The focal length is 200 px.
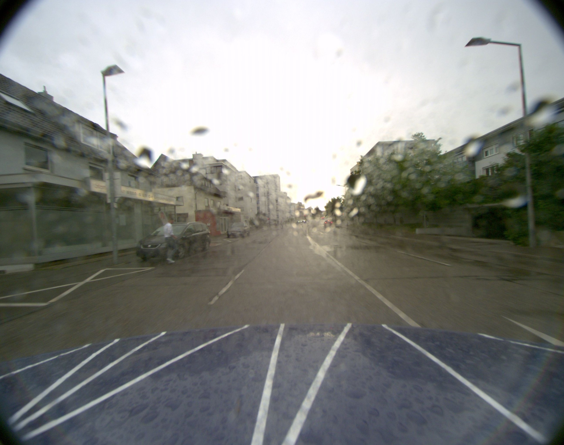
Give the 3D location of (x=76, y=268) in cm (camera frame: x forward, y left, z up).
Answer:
(782, 815, -173)

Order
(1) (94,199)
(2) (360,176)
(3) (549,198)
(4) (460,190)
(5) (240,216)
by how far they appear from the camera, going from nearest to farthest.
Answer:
(3) (549,198) < (1) (94,199) < (4) (460,190) < (2) (360,176) < (5) (240,216)

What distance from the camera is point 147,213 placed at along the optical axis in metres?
15.7

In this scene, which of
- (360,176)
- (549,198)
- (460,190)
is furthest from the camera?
(360,176)

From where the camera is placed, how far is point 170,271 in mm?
7413

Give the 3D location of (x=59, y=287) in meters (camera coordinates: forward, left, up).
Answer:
(5.68, 6.41, -1.80)

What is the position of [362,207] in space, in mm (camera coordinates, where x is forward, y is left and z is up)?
(31012, -12429, 2662)

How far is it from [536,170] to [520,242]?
3.04m

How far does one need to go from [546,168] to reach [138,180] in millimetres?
23462

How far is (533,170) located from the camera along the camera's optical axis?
25.7 ft

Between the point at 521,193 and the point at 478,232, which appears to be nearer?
the point at 521,193

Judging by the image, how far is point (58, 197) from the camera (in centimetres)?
908

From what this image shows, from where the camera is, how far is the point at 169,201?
1490 cm

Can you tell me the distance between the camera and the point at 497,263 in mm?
6986

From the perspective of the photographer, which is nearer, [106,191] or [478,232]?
[106,191]

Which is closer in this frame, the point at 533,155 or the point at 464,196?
the point at 533,155

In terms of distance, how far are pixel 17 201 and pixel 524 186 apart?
75.5 ft

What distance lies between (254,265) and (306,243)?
7.63m

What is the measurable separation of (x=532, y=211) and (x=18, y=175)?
2158cm

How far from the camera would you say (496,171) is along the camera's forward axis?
923 cm

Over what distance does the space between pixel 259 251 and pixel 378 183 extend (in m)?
18.0

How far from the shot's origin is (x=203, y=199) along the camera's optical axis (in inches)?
1060

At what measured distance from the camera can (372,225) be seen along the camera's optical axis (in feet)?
97.2
